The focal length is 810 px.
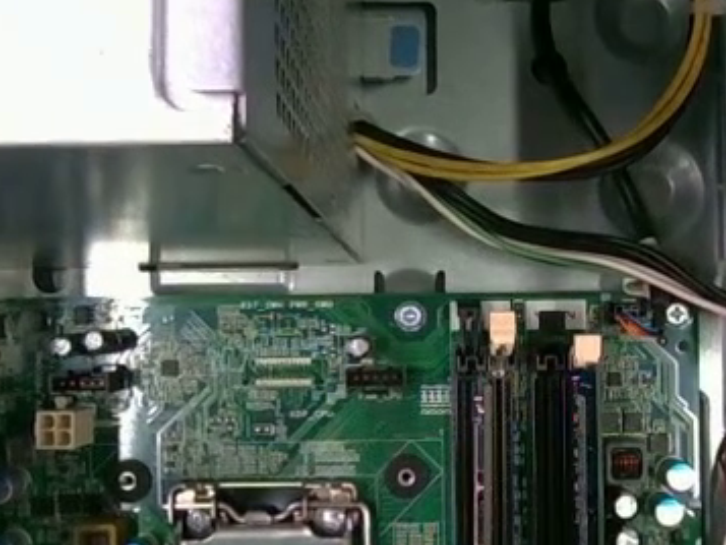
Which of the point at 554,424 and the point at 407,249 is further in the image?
the point at 407,249

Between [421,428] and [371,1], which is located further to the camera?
[371,1]

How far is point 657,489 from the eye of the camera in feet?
0.671

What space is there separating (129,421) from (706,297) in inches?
6.20

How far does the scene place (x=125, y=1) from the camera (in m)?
0.081

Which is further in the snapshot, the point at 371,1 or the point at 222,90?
the point at 371,1

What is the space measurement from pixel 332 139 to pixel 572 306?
0.090m

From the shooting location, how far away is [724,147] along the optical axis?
0.222 metres

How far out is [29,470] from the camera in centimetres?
22.3

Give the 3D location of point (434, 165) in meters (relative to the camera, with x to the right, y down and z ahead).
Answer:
(0.018, -0.026, 0.201)

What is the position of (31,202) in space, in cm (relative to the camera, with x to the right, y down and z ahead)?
(-4.7, -1.0, 12.0)

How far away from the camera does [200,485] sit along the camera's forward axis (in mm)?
218

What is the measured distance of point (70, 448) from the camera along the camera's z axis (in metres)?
0.219

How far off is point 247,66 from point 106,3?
14mm

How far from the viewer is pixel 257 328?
0.222 metres

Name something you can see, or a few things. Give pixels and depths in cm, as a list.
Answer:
- motherboard [279, 409]: 21.9 cm

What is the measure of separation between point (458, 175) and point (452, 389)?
58 mm

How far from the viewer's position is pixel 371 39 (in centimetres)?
23.5
